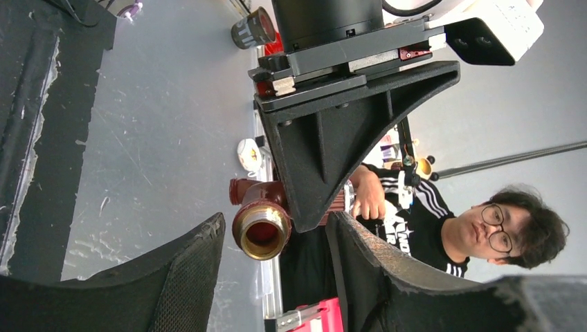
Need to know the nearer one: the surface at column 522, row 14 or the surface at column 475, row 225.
The surface at column 522, row 14

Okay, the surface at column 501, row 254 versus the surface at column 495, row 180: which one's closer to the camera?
The surface at column 501, row 254

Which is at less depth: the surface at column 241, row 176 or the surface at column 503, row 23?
The surface at column 503, row 23

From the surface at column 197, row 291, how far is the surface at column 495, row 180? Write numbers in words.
Two hundred eighty-one centimetres

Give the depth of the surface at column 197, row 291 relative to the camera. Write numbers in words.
Nine centimetres

